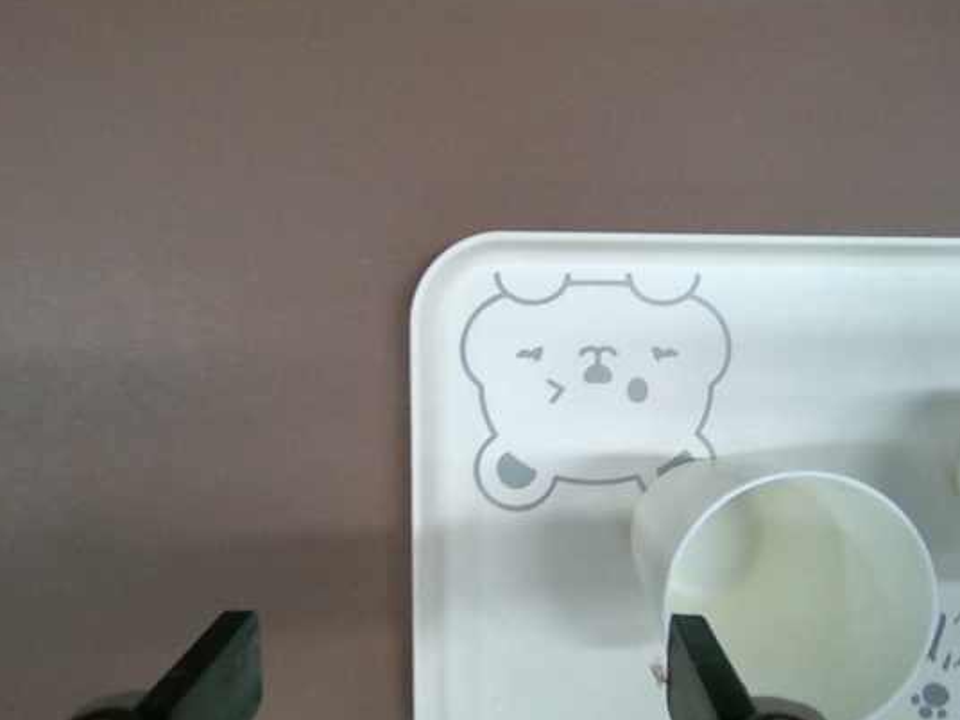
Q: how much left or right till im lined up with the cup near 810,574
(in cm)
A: 11.8 cm to the right.
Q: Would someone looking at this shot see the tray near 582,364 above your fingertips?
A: Yes.
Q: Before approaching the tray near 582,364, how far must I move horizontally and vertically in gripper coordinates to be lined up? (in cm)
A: Go 3.9 cm to the right and 6.3 cm up.
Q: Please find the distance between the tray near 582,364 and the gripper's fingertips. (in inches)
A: My estimate: 5.1 in.
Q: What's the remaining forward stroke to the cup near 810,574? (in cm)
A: Roughly 8.0 cm ahead of the tips.
